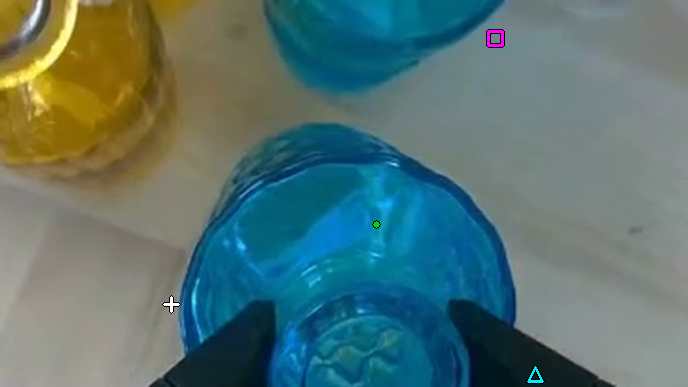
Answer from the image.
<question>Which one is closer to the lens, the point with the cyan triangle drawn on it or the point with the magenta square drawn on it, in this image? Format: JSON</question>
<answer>{"estimate": "point with the cyan triangle drawn on it"}</answer>
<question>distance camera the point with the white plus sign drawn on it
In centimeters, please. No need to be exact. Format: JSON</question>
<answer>{"estimate_cm": 25}</answer>
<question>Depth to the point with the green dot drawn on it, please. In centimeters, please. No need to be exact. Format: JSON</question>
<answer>{"estimate_cm": 11}</answer>
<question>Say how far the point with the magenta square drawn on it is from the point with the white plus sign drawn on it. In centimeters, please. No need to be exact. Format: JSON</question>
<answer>{"estimate_cm": 17}</answer>
